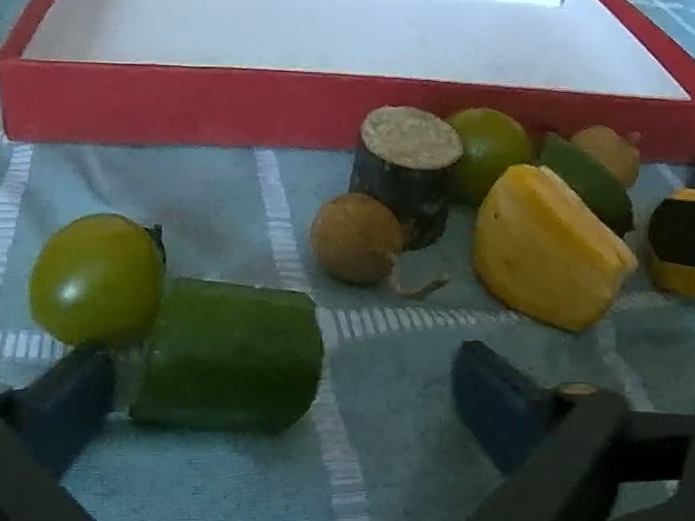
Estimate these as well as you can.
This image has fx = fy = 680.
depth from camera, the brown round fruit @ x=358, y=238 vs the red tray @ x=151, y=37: closer
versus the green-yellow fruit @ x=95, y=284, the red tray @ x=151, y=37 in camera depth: farther
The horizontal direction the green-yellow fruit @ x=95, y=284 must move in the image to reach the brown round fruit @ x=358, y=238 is right.
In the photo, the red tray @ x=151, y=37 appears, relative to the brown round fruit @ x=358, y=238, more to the left.
